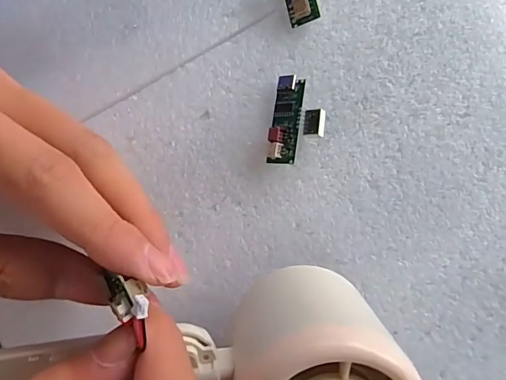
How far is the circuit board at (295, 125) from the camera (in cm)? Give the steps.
Edges: (294, 75), (285, 164)
Physical size ≈ 3.9 cm
Size in the image = √((294 − 285)² + (164 − 75)²) = 89 px
Focal length ≈ 430 px
Distance = focal length × physical size / size in the image = 430 × 3.9 / 89 = 18.8 cm
